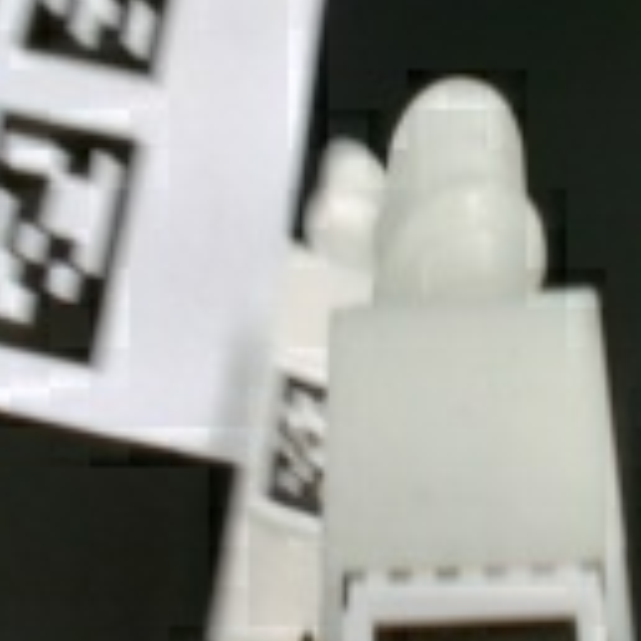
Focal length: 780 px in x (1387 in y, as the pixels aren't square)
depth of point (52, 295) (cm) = 24.1
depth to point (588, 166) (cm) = 24.6
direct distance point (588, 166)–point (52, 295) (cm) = 16.6
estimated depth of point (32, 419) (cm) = 22.9
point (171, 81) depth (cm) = 26.4
